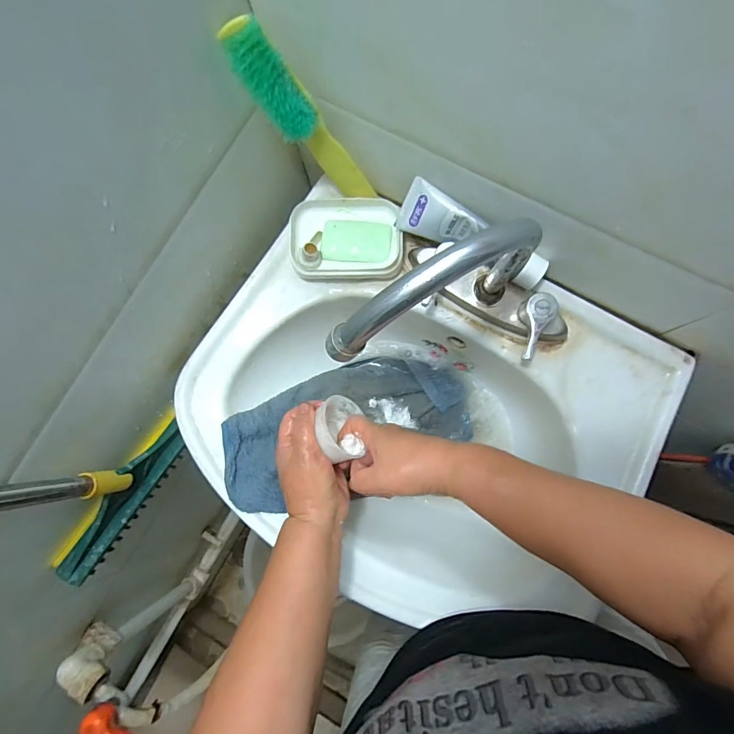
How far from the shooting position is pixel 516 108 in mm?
275

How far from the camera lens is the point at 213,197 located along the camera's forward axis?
39.1 centimetres

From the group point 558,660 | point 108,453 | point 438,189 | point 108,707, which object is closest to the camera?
point 558,660

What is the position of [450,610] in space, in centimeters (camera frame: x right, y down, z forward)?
(8.4, 24.5, 42.3)

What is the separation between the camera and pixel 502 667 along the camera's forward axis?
236mm

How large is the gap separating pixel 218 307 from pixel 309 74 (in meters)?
0.251

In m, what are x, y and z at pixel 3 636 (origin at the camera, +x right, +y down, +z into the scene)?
(-0.370, 0.274, 0.433)

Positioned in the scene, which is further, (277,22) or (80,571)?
(80,571)

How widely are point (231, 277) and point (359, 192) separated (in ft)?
0.568

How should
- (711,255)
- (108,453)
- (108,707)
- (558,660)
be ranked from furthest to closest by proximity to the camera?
(108,707) → (108,453) → (711,255) → (558,660)

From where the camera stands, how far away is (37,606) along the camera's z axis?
18.32 inches

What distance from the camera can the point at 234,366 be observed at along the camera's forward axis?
0.475 meters

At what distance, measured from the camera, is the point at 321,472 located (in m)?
0.374

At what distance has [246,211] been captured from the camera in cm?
45.2

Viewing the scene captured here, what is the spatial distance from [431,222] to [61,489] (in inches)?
16.05

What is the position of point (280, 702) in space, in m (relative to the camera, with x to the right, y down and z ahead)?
(-0.059, 0.226, 0.283)

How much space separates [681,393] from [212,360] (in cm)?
49.2

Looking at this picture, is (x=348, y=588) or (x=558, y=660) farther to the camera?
(x=348, y=588)

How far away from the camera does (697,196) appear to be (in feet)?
0.896

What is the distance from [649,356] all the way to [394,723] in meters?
0.401

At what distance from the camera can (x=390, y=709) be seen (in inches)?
9.21

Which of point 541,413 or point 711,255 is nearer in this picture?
point 711,255

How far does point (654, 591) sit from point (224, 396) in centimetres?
41.2
